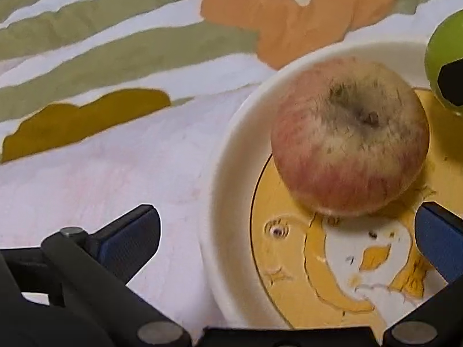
In this image, would the pink patterned cloth seen at column 64, row 190 be right or left of the red-yellow apple?
Answer:
Left.
Imagine sliding the cream plate seen at column 232, row 173 to where the red-yellow apple seen at column 350, row 135 is: how far left/right, up/down and forward/back does it go, by the camera's axes? Report lengths in mm.
Answer:
52 mm right, 21 mm up, 41 mm back.
Looking at the gripper camera image, is the red-yellow apple narrower than 47 mm?
Answer:
No.
which way does the red-yellow apple move in the image to get to the pink patterned cloth seen at column 64, row 190, up or down?
Answer:
Down.
